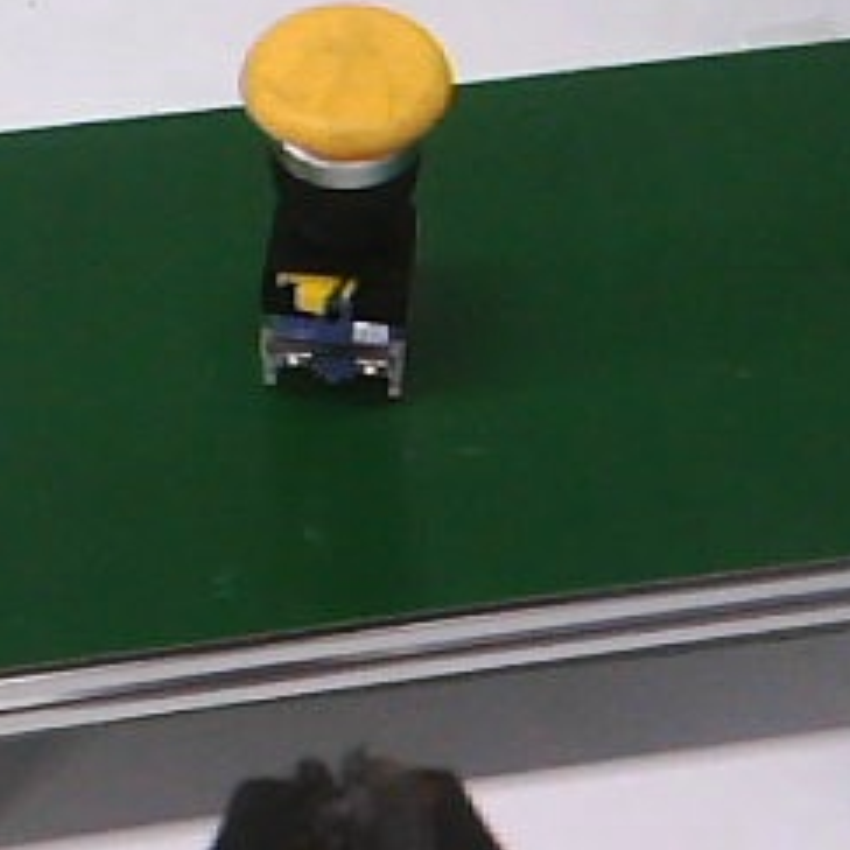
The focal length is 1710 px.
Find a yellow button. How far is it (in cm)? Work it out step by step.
Pixel: (344, 82)
Edge pixels: (243, 82), (452, 82)
Size in pixels = 452 − 243 = 209 px
Actual size ≈ 3.8 cm
Distance from the camera = focal length × actual size ÷ size in pixels = 1710 × 3.8 ÷ 209 = 31.1 cm
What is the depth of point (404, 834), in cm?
10.7
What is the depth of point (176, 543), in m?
0.336
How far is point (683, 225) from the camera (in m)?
0.388
